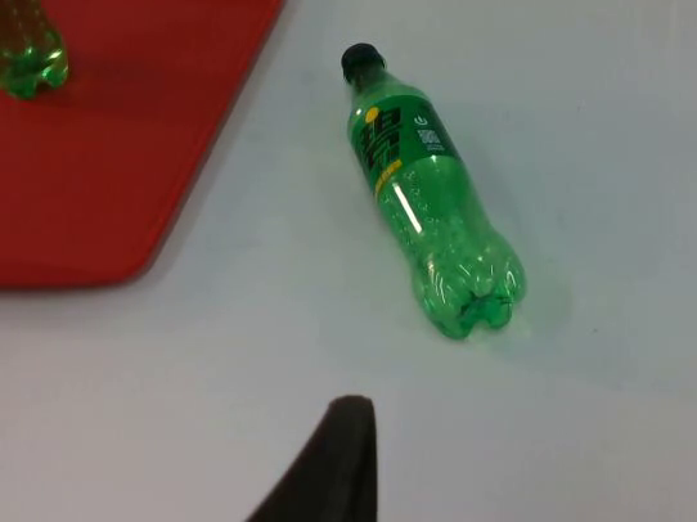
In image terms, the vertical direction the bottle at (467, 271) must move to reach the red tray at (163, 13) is up.
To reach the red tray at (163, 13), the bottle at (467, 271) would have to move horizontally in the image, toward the left.
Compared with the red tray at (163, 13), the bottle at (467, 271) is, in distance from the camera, closer.
